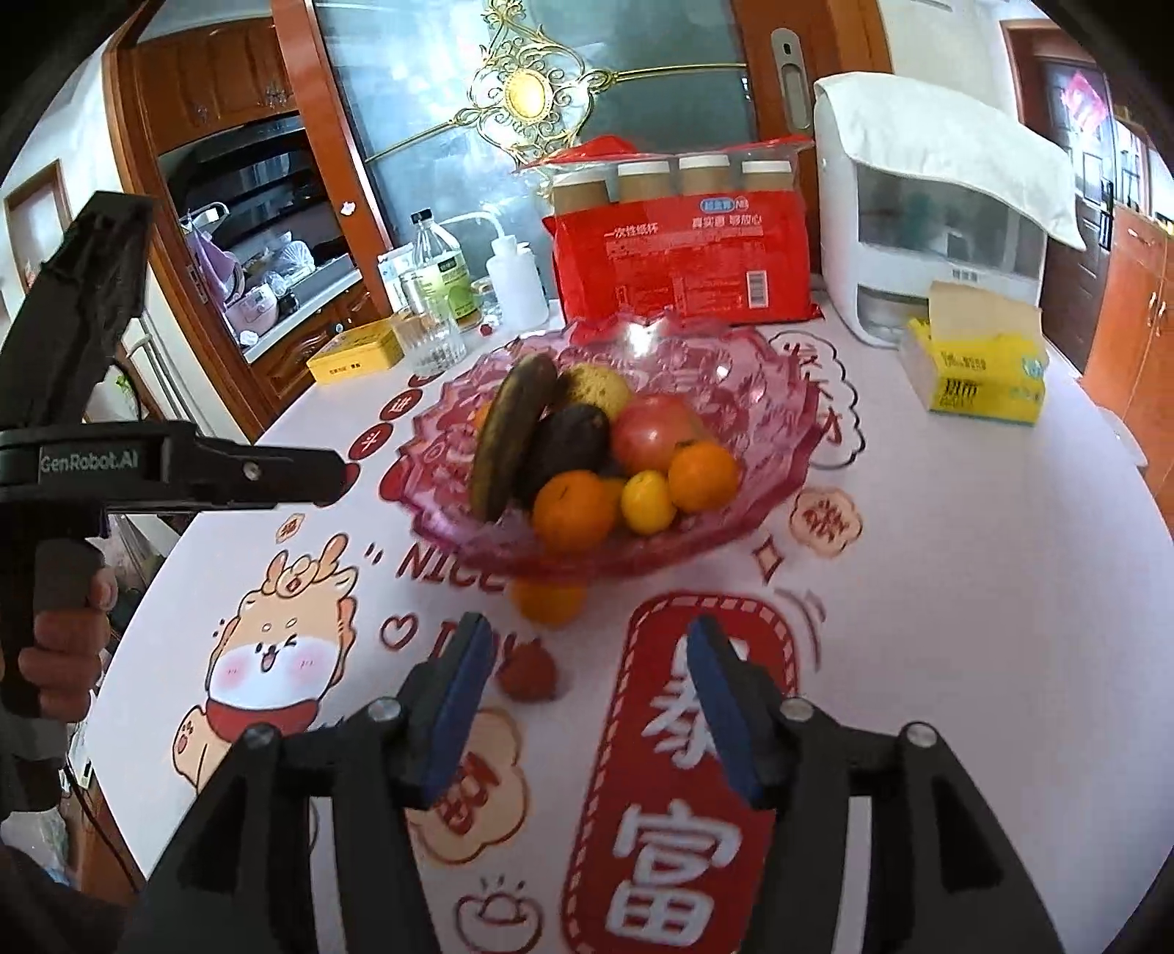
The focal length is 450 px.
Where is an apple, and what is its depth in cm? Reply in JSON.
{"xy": [654, 425], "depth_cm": 26.0}
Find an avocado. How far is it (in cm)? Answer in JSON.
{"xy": [572, 439], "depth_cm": 26.5}
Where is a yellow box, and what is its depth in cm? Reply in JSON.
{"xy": [365, 349], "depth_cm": 57.8}
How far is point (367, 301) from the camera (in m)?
1.558
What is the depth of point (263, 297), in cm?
110.5
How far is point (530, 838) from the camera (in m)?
0.170
